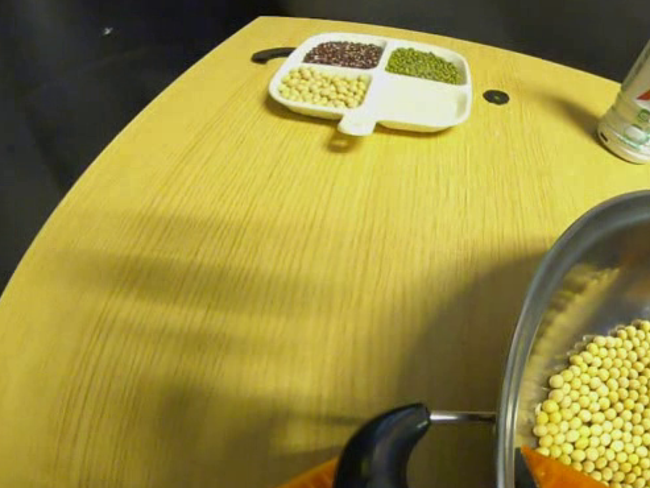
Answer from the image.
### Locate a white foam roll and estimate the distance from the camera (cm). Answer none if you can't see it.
none

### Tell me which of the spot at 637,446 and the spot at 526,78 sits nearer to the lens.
the spot at 637,446

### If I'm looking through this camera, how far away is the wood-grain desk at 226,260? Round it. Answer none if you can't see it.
22 centimeters

